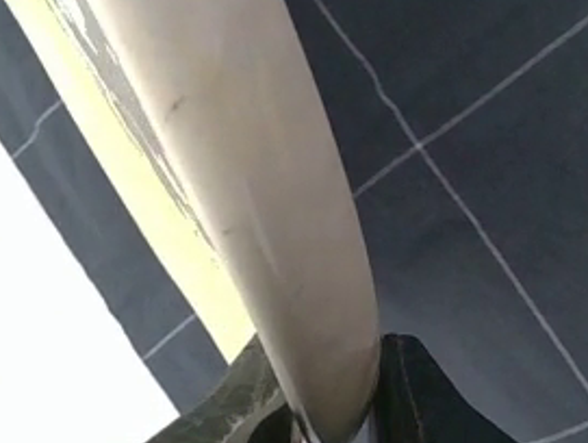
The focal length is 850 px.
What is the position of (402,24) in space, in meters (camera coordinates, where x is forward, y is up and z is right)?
(0.225, 0.052, 0.029)

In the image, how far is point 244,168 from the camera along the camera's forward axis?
0.289ft

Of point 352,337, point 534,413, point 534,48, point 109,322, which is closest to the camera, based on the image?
point 352,337

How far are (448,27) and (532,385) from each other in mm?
101

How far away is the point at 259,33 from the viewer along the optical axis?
8.5 centimetres

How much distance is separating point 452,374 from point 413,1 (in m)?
0.106

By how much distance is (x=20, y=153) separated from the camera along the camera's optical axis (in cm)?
32.1

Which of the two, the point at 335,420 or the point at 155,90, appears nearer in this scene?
the point at 155,90

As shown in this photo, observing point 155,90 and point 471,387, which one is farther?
point 471,387

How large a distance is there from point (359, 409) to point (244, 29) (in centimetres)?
5.3

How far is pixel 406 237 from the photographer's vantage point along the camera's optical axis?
0.791 ft

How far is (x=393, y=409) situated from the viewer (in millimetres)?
102

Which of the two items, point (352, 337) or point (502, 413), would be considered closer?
point (352, 337)

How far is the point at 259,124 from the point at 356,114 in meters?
0.155

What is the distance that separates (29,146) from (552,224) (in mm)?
193

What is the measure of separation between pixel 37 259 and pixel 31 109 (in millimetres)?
58

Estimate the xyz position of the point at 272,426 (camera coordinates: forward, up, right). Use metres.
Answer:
(0.096, -0.023, -0.002)

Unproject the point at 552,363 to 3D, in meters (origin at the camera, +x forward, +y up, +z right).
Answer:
(0.229, -0.039, 0.071)

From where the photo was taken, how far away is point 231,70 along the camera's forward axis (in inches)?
3.32

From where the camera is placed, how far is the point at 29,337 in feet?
1.134

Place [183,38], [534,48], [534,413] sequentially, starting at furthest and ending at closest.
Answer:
1. [534,413]
2. [534,48]
3. [183,38]

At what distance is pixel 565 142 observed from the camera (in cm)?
21.1

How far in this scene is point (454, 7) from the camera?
216 millimetres
